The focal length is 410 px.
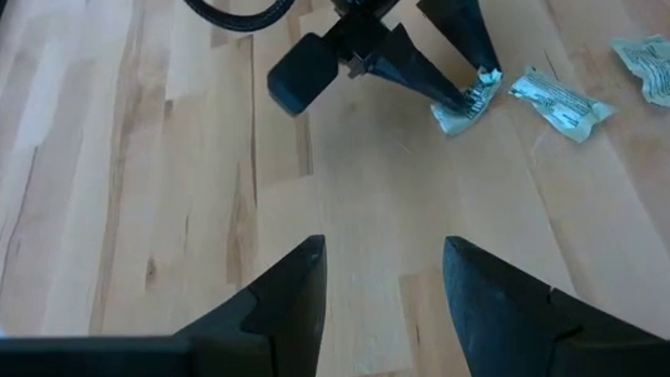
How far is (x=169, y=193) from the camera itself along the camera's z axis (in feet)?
1.025

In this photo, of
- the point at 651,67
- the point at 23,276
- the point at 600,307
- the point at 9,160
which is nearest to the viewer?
the point at 600,307

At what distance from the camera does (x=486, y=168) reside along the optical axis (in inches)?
9.37

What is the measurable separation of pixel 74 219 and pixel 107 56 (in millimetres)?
179

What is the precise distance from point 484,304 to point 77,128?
0.414 m

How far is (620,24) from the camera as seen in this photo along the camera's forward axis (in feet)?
0.809

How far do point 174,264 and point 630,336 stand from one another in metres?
0.276

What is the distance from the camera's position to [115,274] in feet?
0.978

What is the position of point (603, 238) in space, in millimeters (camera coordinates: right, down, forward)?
(138, 26, 203)

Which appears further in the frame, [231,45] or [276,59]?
[231,45]

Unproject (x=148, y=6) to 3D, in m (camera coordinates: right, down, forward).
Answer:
(-0.196, -0.191, 0.428)

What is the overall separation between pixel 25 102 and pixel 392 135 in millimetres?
399

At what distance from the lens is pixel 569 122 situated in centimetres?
22.7

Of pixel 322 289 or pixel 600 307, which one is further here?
pixel 600 307

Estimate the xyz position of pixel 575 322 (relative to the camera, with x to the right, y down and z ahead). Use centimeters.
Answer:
(3.7, 2.1, 6.1)

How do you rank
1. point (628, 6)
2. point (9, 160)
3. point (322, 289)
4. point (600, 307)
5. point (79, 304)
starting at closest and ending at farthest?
point (322, 289) → point (600, 307) → point (628, 6) → point (79, 304) → point (9, 160)

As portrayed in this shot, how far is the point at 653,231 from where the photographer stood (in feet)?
0.644

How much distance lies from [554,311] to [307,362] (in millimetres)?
47

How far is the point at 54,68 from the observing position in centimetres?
43.8

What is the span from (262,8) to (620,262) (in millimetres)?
336

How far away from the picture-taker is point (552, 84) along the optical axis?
0.763 ft

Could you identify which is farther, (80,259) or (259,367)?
(80,259)

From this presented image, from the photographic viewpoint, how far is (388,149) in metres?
0.265
